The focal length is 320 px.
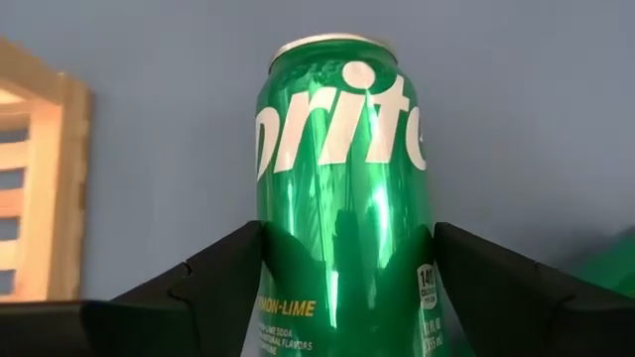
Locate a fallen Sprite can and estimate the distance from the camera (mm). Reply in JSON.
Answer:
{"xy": [341, 188], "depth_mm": 91}

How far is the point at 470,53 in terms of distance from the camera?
0.423ft

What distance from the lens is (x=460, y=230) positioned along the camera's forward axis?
0.097 meters

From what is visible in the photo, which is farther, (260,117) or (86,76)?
(86,76)

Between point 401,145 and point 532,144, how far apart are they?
68 millimetres

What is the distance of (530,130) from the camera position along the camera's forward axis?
0.419ft

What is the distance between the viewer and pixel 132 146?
5.11 inches

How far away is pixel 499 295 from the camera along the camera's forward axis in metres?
0.073

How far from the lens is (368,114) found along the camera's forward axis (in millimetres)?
94

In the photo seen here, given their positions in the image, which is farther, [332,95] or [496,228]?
[496,228]

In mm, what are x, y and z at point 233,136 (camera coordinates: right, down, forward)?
(-35, -18, 129)

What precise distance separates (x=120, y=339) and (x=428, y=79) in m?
0.128

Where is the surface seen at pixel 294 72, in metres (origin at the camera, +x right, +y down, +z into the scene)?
(-0.008, -0.034, 0.099)

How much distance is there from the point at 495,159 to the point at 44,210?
0.599 ft

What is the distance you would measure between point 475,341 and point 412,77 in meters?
0.096

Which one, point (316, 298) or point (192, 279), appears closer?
point (192, 279)

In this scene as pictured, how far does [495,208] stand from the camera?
127mm

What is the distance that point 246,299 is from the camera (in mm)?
85
